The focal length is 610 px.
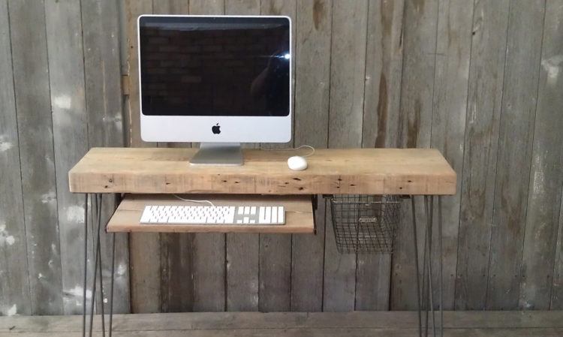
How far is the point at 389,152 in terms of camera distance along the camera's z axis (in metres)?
2.20

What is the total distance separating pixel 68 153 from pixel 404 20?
1431mm

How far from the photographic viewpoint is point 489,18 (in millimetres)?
2379

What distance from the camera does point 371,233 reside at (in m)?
2.47

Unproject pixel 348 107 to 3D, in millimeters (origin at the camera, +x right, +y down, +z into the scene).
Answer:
(267, -242, 2443)

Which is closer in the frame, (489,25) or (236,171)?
(236,171)

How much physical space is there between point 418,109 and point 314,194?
676 millimetres

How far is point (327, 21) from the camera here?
2.37m

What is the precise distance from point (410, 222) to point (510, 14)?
0.91m

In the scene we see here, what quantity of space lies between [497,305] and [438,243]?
408mm

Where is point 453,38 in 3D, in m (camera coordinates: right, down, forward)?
(0.67, -0.51, 2.39)

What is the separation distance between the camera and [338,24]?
238cm

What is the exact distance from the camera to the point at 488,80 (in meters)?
2.43

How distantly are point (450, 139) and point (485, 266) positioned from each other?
586 mm

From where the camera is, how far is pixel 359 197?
89.6 inches

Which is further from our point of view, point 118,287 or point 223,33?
point 118,287

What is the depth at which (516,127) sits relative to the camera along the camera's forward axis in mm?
2482

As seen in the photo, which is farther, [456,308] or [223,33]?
[456,308]

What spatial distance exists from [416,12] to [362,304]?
124 cm

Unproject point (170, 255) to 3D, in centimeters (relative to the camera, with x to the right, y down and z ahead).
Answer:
(-47, 37, 259)

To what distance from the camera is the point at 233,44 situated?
78.4 inches
